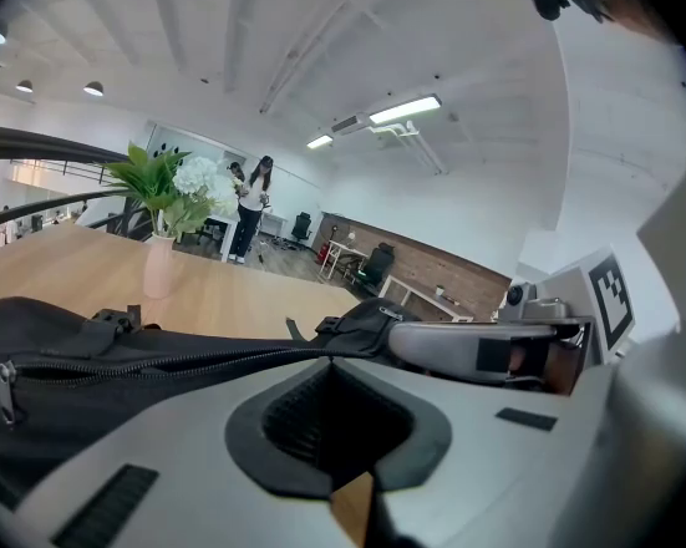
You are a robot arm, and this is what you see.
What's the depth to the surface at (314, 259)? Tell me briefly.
Seen from the camera, the surface at (314, 259) lies at a depth of 16.6 feet.

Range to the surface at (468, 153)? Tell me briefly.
The camera is separated from the surface at (468, 153) by 8.4 feet.

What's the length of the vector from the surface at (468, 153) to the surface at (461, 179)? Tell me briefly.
Straight-line distance, the surface at (468, 153) to the surface at (461, 179): 1.6 feet.

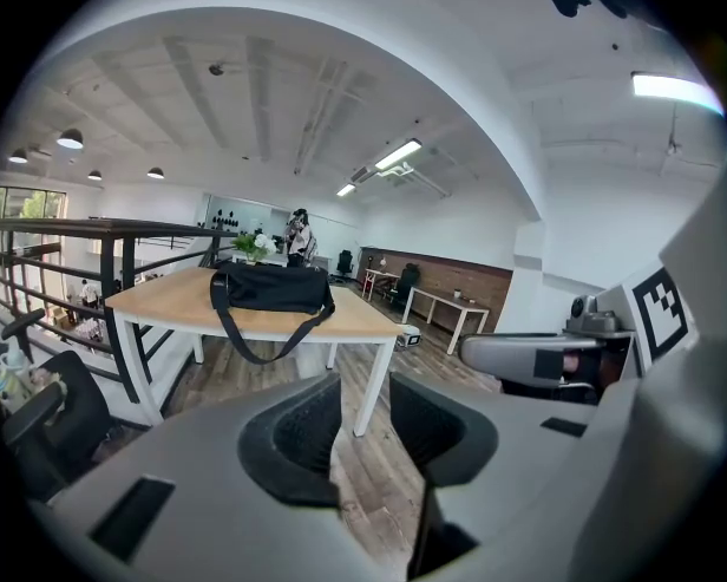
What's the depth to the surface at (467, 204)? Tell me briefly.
Seen from the camera, the surface at (467, 204) lies at a depth of 9.5 feet.

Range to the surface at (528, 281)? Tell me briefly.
The camera is separated from the surface at (528, 281) by 6.2 feet.

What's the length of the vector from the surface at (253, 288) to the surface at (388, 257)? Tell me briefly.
Straight-line distance, the surface at (253, 288) to the surface at (388, 257): 15.3 feet.

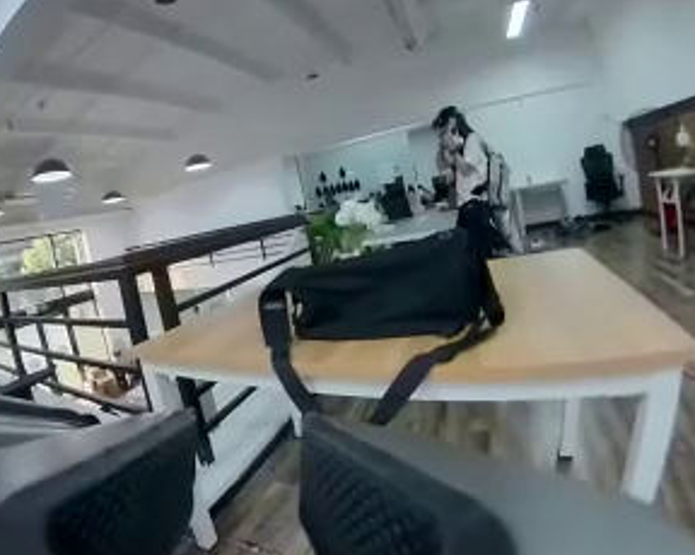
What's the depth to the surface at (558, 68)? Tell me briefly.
Seen from the camera, the surface at (558, 68) lies at a depth of 16.6 feet.

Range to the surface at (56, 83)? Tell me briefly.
The camera is separated from the surface at (56, 83) by 10.2 feet.

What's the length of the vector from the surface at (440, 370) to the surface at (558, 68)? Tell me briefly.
Straight-line distance, the surface at (440, 370) to the surface at (558, 68): 21.1 feet.

